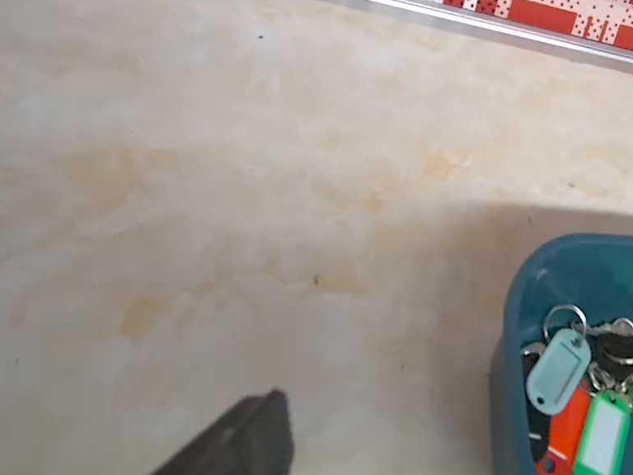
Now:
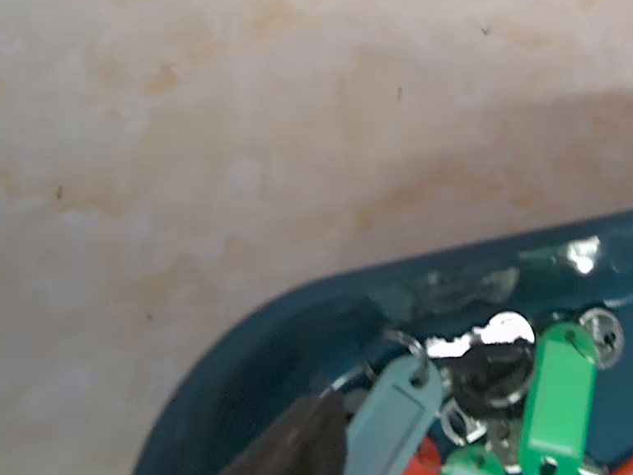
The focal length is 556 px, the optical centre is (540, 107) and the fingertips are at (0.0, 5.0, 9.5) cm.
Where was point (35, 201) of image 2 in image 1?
[300, 285]
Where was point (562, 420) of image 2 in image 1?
out of view
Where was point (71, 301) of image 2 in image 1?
[343, 356]
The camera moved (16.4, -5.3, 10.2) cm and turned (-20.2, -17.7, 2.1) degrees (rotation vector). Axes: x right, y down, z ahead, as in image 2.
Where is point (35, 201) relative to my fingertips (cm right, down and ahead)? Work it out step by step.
In image 1: (300, 285)
Lens distortion: small
Without the rotation = (300, 285) rotated by (20.2, 17.7, -2.1) degrees = (495, 81)
Parallax in x = 495 − 35 = 460 px
Pixels from centre = 495 − 540 = -45 px
Depth = (focal length × move right − pixels from centre × move ahead) ÷ parallax = (556 × 16.4 − (-45) × 10.2) ÷ 460 = (9118.4 − (-459)) ÷ 460 = 9577.4 ÷ 460 = 20.8 cm
Right of the camera ≈ -19.0 cm
Down from the camera ≈ 3.3 cm
From the fingertips = (right, down, depth) − fingertips = (-19.0, 3.3, 20.8) − (0.0, 5.0, 9.5) = (-19.0, -1.7, 11.3) cm
Would closing now pinch that exact spot? no
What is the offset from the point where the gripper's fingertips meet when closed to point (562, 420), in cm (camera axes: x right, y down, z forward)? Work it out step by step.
In image 1: out of view, so can't triangulate
Depth by eye ≈ 18.7 cm
Right of the camera ≈ 0.7 cm
Down from the camera ≈ 9.9 cm
From the fingertips = (right, down, depth) − fingertips = (0.7, 9.9, 18.7) − (0.0, 5.0, 9.5) = (0.7, 4.9, 9.2) cm
Would closing now pinch that exact spot? no
